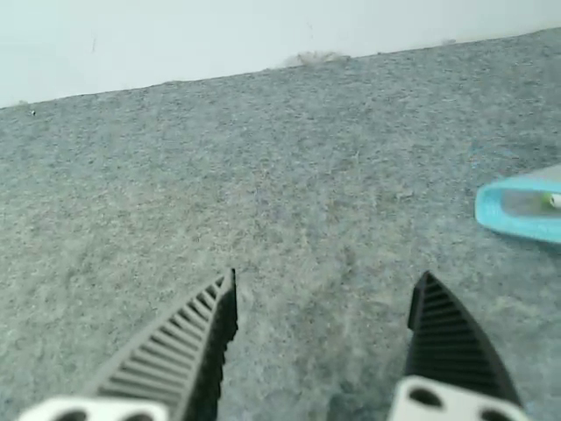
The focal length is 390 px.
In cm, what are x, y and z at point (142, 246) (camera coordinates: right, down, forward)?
(-9.8, 2.5, 28.6)

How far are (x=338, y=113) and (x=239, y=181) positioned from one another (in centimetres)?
12.6

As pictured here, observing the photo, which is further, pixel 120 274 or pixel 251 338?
pixel 120 274

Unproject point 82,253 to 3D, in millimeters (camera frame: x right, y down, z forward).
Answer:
(-142, 30, 288)

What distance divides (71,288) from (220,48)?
1.019 feet

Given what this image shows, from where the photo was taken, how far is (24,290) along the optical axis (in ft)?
0.881

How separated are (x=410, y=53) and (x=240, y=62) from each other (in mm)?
195

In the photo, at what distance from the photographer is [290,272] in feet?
0.837

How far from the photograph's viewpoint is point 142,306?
249 mm

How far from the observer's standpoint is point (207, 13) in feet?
1.410

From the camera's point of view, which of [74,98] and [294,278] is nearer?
[294,278]

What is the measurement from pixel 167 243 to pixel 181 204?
1.57 inches

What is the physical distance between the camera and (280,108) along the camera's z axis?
400 millimetres

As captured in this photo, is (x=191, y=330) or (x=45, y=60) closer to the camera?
(x=191, y=330)

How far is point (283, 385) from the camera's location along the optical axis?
0.674ft

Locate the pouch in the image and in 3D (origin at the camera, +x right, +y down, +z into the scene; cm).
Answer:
(526, 206), at (16.3, -0.3, 26.0)

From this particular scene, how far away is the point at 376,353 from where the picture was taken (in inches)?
8.34

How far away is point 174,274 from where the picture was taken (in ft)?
0.869
